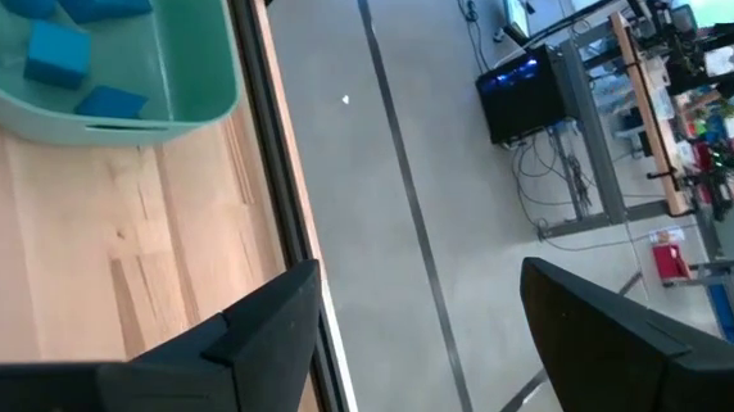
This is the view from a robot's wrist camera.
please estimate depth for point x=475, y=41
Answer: About 2.925 metres
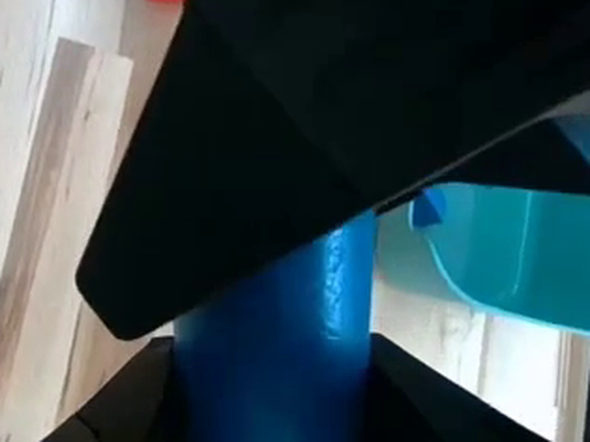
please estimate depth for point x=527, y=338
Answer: About 0.447 metres
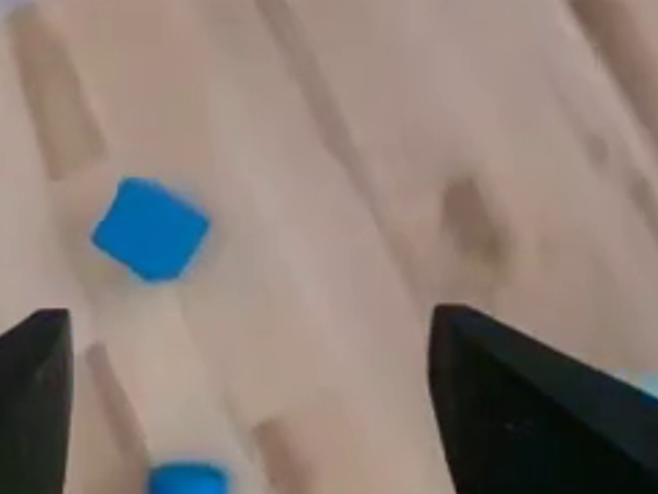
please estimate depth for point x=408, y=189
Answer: About 0.344 metres
